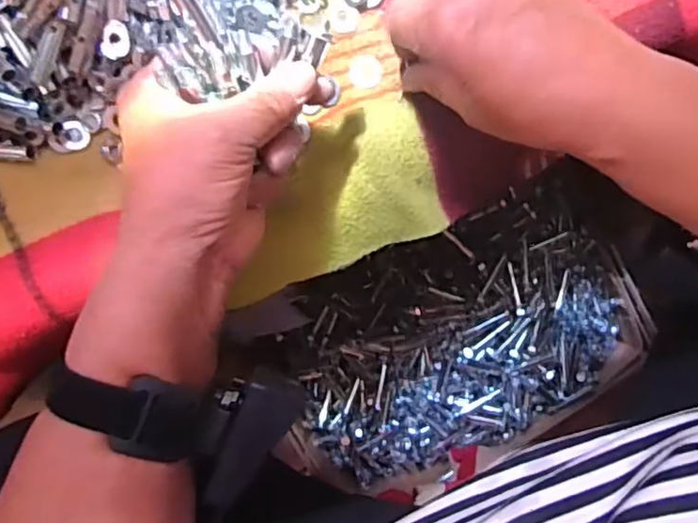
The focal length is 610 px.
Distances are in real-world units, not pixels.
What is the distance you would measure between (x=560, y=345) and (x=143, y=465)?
45.5 cm

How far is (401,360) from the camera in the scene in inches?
24.58

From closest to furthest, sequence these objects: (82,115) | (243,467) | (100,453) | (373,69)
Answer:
1. (100,453)
2. (243,467)
3. (373,69)
4. (82,115)

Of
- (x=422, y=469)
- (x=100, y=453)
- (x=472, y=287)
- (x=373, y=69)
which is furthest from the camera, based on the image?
(x=422, y=469)

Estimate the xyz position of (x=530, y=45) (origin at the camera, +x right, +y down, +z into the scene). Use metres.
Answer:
(0.083, -0.096, 0.269)

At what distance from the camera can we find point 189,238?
0.955 feet

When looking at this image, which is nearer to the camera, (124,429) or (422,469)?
(124,429)

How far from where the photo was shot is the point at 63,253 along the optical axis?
0.397m

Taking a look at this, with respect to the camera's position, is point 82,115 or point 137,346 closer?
point 137,346

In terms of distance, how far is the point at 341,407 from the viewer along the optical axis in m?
0.668

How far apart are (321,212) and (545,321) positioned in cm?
33.5

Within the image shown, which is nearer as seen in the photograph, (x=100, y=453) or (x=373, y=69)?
(x=100, y=453)

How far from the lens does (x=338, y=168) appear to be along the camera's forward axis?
375 millimetres

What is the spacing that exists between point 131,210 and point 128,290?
1.41 inches

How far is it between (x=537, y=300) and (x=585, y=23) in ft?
1.230

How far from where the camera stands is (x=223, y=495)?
32.2cm

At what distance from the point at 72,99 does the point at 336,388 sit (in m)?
0.381

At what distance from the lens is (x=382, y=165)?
0.366 meters

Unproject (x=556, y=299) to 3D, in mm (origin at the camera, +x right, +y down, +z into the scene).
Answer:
(221, 40, 613)

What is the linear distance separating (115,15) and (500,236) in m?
0.393

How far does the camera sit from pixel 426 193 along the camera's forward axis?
37.4 cm

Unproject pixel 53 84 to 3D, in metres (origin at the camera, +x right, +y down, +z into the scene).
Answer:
(-0.161, -0.098, 0.387)

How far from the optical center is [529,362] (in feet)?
1.941
